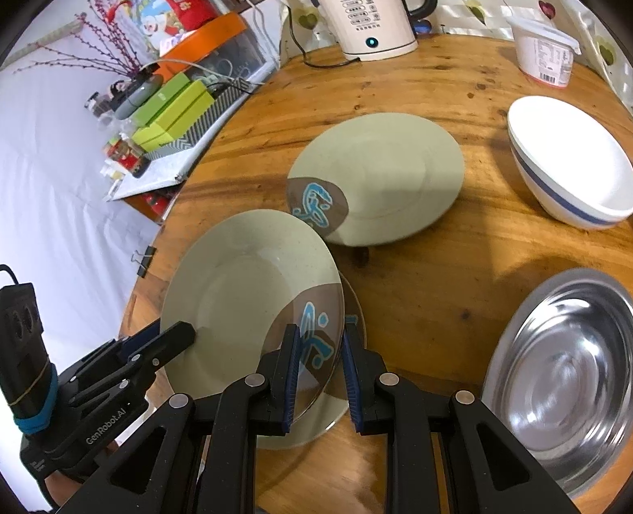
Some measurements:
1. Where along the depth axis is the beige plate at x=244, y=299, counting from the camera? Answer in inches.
6.4 inches
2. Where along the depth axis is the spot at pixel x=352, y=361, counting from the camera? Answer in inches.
3.5 inches
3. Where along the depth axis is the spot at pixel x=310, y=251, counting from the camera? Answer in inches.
5.6 inches
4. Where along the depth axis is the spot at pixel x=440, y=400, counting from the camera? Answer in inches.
2.6 inches
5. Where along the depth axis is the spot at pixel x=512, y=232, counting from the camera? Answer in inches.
5.3 inches
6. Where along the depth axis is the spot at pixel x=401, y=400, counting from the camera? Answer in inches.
2.5 inches
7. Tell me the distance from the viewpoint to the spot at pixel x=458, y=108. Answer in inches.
8.0 inches
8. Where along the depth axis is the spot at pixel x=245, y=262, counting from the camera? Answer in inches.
6.8 inches
